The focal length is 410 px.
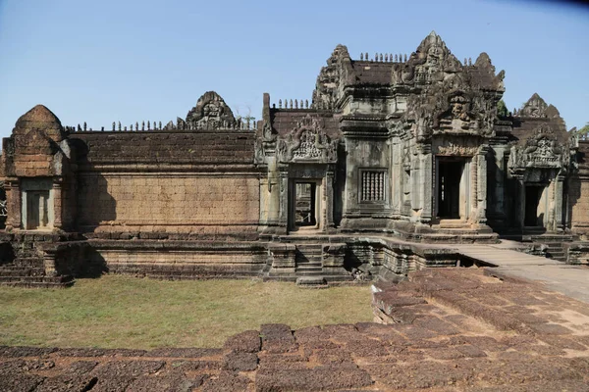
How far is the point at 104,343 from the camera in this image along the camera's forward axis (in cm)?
712

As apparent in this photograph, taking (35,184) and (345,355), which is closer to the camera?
(345,355)

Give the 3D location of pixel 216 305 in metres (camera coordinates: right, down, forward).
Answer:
(-1.84, 2.58, 9.76)

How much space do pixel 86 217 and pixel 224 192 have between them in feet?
15.3

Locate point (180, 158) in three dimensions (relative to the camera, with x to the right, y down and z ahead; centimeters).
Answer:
(-373, -123, 1348)

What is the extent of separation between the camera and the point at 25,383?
3.85m

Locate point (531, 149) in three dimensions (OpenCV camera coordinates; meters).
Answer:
(7.66, -1.51, 13.35)

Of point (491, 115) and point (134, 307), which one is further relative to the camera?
point (491, 115)

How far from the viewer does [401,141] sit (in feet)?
41.9

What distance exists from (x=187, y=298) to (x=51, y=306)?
10.1 ft

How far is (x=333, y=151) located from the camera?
12.8 metres

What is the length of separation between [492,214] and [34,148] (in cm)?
1469

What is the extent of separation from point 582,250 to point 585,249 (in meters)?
0.09

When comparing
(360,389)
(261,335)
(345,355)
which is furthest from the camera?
(261,335)

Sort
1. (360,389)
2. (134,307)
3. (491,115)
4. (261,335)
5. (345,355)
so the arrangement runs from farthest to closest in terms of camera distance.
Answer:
1. (491,115)
2. (134,307)
3. (261,335)
4. (345,355)
5. (360,389)

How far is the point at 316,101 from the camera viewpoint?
2500cm

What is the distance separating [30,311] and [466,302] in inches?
358

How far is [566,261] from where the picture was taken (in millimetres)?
13422

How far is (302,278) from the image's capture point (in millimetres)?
11539

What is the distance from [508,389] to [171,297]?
865cm

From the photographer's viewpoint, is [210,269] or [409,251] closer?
[409,251]

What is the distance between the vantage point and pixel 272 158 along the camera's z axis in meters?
13.2

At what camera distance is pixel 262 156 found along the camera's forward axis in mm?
13234
